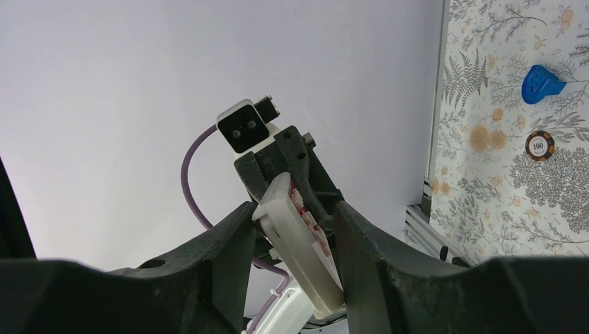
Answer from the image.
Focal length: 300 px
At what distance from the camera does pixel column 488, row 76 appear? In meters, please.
0.473 m

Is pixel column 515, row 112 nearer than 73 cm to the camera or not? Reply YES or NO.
YES

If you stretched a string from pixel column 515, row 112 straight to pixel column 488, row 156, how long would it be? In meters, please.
0.085 m

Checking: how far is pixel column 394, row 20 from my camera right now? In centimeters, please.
64.0 cm

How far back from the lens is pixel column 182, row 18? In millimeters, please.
582 mm

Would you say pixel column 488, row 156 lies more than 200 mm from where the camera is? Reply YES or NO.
YES

